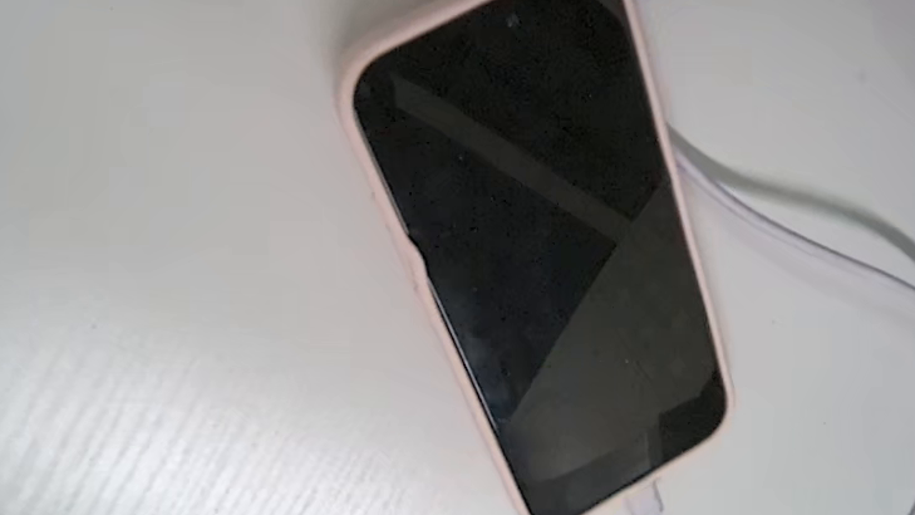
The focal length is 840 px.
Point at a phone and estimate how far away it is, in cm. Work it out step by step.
Location: (498, 102)
Edges: (420, 296), (677, 185)
Size in the image = √((677 - 420)² + (296 - 185)²) = 280 px
Real size ≈ 7.5 cm
Distance from the camera = focal length · real size / size in the image = 840 · 7.5 / 280 = 22.5 cm
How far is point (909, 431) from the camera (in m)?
0.305
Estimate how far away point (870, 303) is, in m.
0.281
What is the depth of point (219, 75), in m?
0.195
